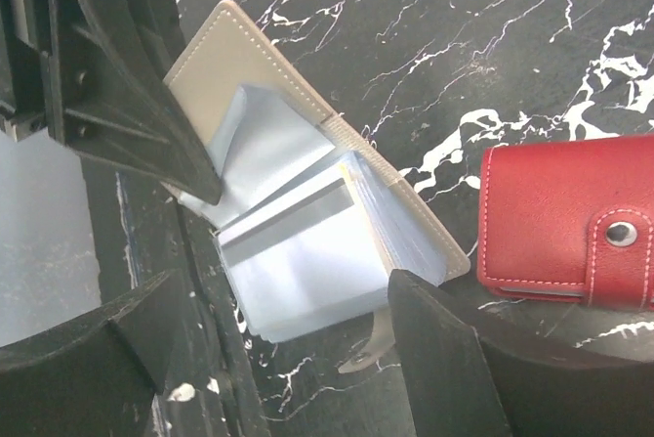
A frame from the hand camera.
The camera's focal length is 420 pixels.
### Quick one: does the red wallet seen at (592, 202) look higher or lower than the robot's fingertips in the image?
higher

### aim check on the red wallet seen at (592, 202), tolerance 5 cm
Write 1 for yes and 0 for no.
0

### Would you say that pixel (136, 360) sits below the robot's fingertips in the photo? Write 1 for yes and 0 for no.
1

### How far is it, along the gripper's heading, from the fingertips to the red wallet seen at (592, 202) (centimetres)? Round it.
3 cm

